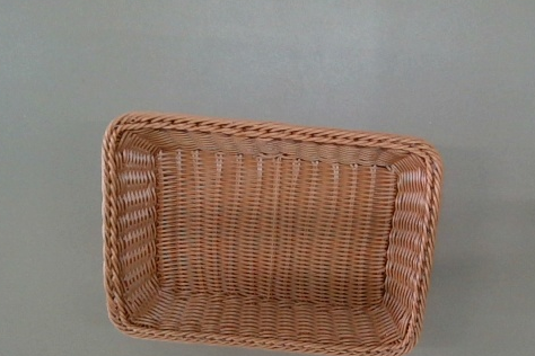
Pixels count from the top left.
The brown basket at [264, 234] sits 50.8 cm from the camera.
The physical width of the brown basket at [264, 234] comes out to 23.9 cm.
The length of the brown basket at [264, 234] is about 33.7 cm.
